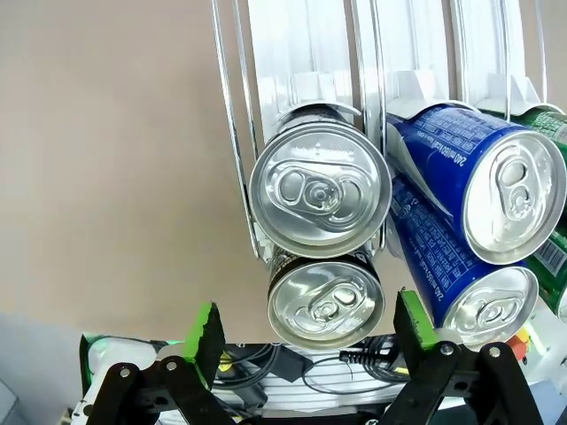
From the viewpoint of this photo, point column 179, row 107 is 226 mm away.
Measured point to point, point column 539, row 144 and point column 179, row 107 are 228 mm apart.
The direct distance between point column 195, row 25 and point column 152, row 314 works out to 281 mm.
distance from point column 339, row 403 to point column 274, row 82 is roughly 624 mm
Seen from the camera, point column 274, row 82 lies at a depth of 210 mm.
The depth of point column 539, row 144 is 88 mm.
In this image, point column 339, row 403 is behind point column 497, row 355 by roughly 503 mm.
